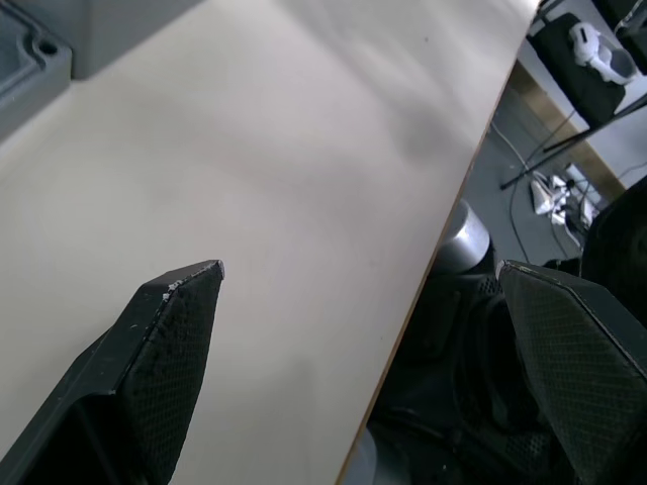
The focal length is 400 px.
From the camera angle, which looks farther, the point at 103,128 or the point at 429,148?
the point at 429,148

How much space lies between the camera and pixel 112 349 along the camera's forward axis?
61mm

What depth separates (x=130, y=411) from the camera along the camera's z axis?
0.188 ft

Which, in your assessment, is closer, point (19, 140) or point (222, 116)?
point (19, 140)

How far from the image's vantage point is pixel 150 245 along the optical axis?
0.413 ft

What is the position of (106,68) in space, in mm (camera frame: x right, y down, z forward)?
(-78, -62, 142)

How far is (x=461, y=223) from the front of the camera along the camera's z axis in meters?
0.335

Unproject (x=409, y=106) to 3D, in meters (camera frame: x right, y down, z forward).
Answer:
(0.050, -0.077, 0.228)

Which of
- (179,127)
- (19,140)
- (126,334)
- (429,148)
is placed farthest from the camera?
(429,148)

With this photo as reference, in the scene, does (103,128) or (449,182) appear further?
(449,182)

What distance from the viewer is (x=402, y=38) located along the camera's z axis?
250 millimetres

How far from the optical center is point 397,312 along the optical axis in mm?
169

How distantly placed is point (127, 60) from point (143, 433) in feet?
0.455

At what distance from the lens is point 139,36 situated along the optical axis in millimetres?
153

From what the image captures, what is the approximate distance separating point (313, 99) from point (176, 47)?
63mm

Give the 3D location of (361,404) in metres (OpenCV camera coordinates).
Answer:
(0.014, 0.060, 0.144)

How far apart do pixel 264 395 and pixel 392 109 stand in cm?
16.3

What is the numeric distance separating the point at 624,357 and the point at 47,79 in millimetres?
166

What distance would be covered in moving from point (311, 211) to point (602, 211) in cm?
16.1

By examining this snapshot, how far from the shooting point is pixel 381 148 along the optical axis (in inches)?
7.94

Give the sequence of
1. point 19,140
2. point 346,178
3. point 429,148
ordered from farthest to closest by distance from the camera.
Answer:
1. point 429,148
2. point 346,178
3. point 19,140

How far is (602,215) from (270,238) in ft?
0.585

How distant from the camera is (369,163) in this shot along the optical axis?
0.193 metres
